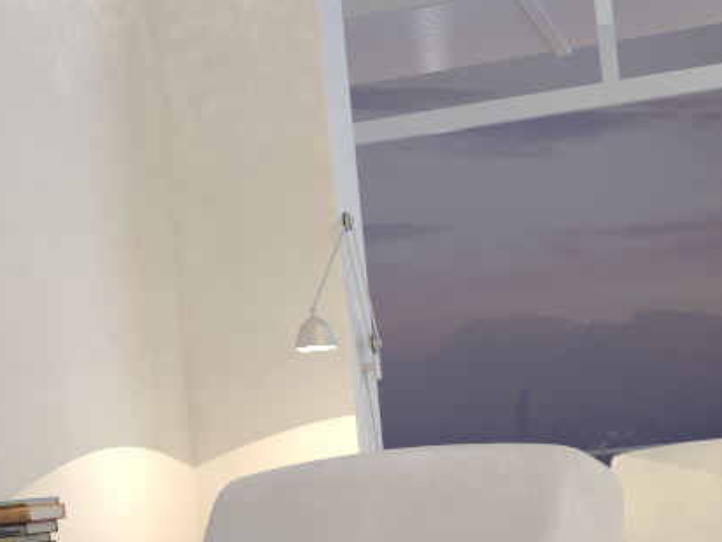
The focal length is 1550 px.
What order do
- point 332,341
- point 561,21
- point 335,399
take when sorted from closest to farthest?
1. point 332,341
2. point 335,399
3. point 561,21

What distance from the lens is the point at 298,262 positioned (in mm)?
6245

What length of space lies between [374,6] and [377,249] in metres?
4.53

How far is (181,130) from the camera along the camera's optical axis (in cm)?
645

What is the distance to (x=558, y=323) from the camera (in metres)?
13.9

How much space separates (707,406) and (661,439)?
23.9 inches

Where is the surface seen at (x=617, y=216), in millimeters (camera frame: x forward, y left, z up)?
(14354, -2358, 493)

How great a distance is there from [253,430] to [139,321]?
657 mm

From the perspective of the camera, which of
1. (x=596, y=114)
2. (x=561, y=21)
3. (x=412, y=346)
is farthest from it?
(x=596, y=114)

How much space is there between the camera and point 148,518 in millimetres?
5816

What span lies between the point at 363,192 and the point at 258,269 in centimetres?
712

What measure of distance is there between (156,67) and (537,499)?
4.78 metres

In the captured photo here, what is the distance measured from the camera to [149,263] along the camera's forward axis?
6159 mm

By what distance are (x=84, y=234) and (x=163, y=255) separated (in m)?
0.69

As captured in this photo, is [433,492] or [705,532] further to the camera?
[705,532]

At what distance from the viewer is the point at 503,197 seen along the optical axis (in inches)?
548

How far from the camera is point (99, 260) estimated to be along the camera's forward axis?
5.72 m

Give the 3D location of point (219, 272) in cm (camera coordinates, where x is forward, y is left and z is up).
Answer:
(634, 57, -1)

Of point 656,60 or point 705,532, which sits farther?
point 656,60

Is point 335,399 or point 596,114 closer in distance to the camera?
point 335,399

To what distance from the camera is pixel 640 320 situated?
1427 cm

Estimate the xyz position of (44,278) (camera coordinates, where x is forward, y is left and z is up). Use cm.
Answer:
(530, 107, -3)

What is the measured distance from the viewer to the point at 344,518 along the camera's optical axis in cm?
214
